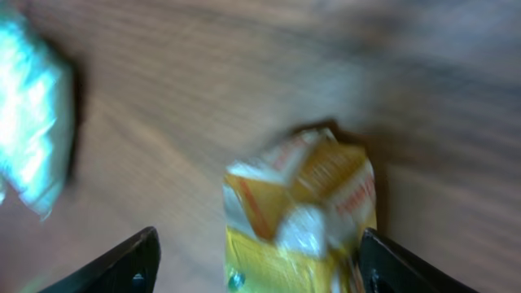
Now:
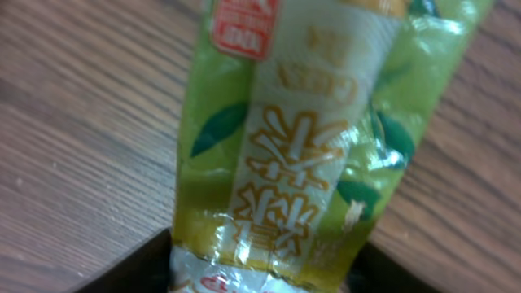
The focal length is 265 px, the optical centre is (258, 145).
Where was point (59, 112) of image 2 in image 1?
[110, 184]
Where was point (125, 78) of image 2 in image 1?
[136, 170]
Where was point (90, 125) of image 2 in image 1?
[123, 192]
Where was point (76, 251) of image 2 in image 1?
hidden
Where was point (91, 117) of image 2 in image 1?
[123, 188]
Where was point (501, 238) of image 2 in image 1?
out of view
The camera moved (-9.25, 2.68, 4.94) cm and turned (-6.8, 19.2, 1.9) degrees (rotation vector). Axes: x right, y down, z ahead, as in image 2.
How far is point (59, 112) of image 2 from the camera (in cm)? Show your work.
Same point in image 1: (110, 184)
Lens distortion: small
With the camera's turn undone = (110, 184) rotated by (6.8, -19.2, -1.9) degrees = (-35, 167)
Parallax in x = -35 - 59 = -94 px
Pixels from centre = -35 - 258 = -293 px
Depth = (focal length · move right - pixels from centre · move ahead) / parallax = (265 · (-9.25) - (-293) · 4.94) / (-94) = (-2451.25 - (-1447.42)) / (-94) = -1003.83 / (-94) = 10.7 cm
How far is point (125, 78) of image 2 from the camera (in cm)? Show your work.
Same point in image 1: (136, 170)
Lens distortion: small
With the camera's turn undone = (136, 170) rotated by (6.8, -19.2, -1.9) degrees = (5, 147)
Parallax in x = 5 - 125 = -120 px
Pixels from centre = 5 - 258 = -253 px
Depth = (focal length · move right - pixels from centre · move ahead) / parallax = (265 · (-9.25) - (-253) · 4.94) / (-120) = (-2451.25 - (-1249.82)) / (-120) = -1201.43 / (-120) = 10.0 cm
